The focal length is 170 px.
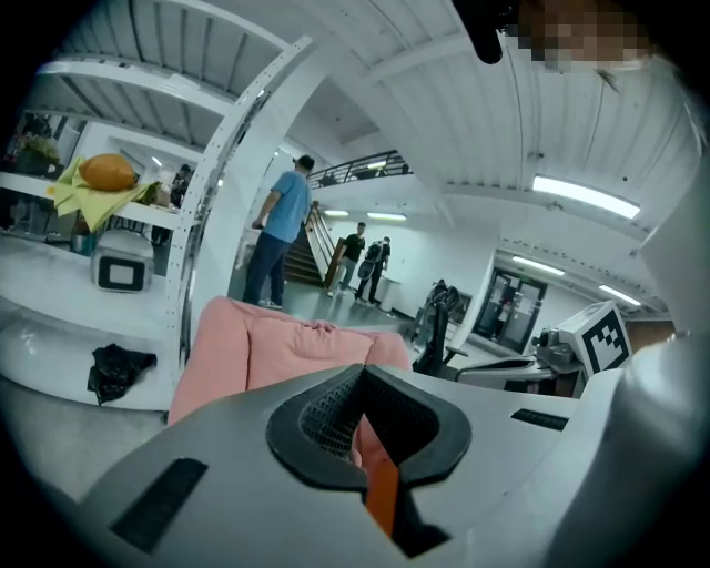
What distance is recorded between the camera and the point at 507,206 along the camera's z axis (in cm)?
214.5

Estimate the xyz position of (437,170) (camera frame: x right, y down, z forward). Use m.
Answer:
(1.220, -1.817, 2.219)

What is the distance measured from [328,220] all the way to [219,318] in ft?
17.85

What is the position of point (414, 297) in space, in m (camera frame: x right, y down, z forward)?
(1.314, 0.311, 3.975)

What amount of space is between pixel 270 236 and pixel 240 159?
76.5 cm

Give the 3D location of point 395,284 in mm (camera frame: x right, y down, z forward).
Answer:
(859, -14, 4045)

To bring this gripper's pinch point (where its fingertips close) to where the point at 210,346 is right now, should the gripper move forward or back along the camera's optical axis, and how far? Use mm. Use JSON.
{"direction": "forward", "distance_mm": 172}

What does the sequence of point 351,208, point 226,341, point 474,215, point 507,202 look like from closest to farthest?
point 226,341 < point 507,202 < point 474,215 < point 351,208

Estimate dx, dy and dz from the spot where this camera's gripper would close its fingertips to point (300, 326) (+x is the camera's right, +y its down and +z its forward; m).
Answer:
(-0.177, 0.064, 0.342)

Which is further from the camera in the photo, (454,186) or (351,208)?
(351,208)

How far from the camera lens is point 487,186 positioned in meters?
2.02

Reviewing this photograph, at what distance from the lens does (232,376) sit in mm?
303

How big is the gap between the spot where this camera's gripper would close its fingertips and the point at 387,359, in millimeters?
481

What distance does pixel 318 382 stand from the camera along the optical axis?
0.267 ft

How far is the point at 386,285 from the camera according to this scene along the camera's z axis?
4.14m

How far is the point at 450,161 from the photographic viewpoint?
6.214ft

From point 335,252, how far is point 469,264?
3100mm

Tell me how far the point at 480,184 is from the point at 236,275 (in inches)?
161.20

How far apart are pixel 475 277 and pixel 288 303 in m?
3.65

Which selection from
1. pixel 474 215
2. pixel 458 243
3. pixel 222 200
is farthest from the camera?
pixel 458 243

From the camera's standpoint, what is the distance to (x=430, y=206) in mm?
3616

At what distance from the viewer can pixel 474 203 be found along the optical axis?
2577mm

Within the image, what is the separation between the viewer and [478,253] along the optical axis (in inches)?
126.33

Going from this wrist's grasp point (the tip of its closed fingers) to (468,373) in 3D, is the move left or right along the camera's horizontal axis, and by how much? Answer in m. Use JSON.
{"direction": "right", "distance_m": 0.116}

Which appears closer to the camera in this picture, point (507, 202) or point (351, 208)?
point (507, 202)

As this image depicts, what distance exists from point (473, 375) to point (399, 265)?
428.4 centimetres

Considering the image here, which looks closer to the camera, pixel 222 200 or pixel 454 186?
pixel 222 200
